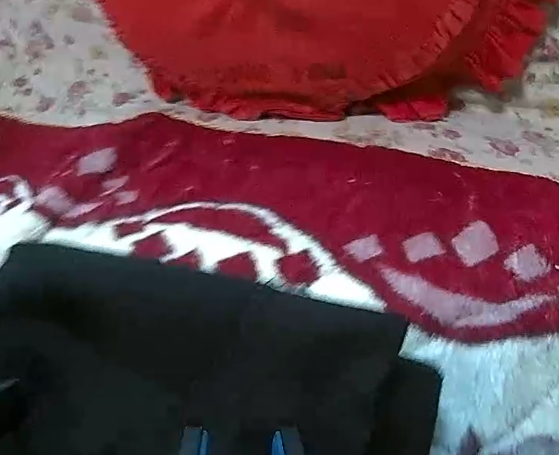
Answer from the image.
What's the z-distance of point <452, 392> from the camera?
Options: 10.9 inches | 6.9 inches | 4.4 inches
6.9 inches
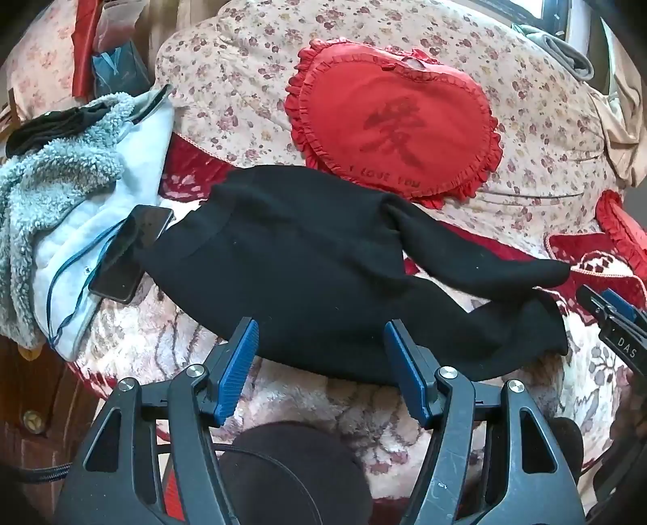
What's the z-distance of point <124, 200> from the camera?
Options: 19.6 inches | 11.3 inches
11.3 inches
